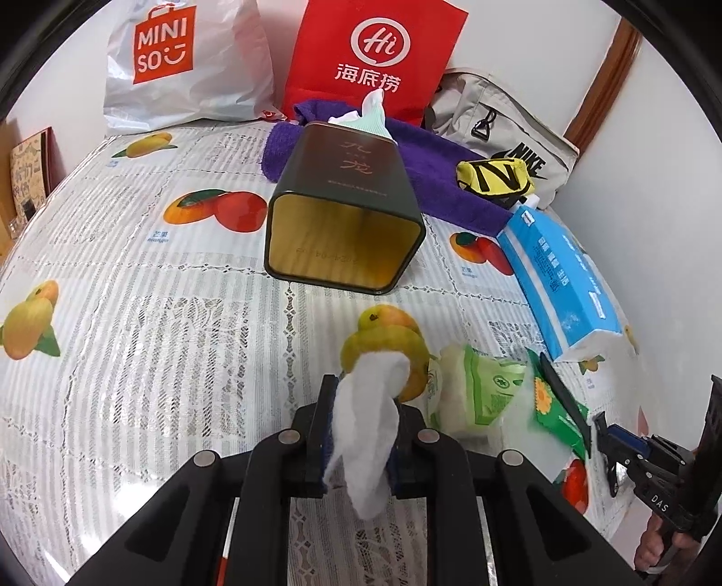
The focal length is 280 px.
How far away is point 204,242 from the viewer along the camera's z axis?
15.9cm

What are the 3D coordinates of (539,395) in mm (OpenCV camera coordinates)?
(101, 45, 123)

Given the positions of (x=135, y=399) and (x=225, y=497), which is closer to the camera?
(x=225, y=497)

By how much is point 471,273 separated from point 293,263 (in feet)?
0.508

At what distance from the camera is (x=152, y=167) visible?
0.620 feet

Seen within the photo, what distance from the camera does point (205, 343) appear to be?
12.5cm

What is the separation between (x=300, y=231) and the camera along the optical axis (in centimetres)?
13.3

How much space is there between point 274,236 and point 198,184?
0.130m

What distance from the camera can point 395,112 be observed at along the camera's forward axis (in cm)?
34.9

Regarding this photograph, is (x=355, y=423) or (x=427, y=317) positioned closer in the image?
(x=355, y=423)

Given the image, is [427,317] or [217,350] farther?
[427,317]

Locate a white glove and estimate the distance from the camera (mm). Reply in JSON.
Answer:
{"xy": [368, 113], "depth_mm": 229}

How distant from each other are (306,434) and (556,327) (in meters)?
0.223

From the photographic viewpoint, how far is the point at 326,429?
3.15 inches

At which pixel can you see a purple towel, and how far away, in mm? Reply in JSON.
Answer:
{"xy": [429, 158], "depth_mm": 360}

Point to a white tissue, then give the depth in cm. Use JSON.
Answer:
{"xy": [368, 433], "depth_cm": 7.7}

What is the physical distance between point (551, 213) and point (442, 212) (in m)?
0.453

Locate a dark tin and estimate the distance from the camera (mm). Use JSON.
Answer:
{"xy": [348, 217], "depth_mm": 127}

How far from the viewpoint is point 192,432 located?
98mm

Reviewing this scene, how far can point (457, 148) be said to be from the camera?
375mm

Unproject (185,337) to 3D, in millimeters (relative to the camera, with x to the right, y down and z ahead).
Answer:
(-88, 13, 123)
